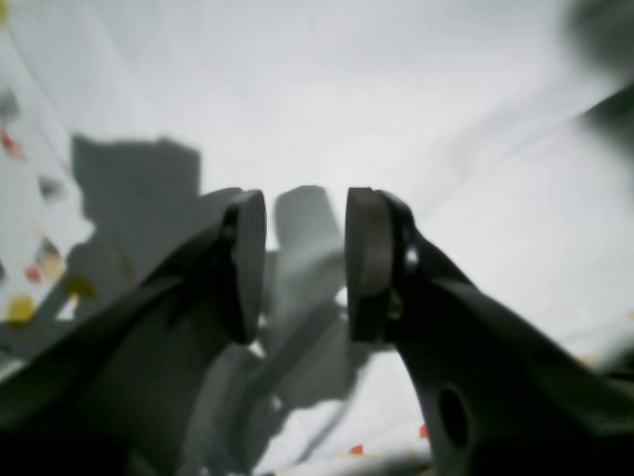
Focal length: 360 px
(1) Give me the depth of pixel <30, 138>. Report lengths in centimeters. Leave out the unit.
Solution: 14.4
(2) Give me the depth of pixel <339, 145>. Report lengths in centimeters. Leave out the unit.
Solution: 15.3
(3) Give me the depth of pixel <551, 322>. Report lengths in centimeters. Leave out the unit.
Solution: 16.4
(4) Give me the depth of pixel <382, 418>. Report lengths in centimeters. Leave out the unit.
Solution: 16.0
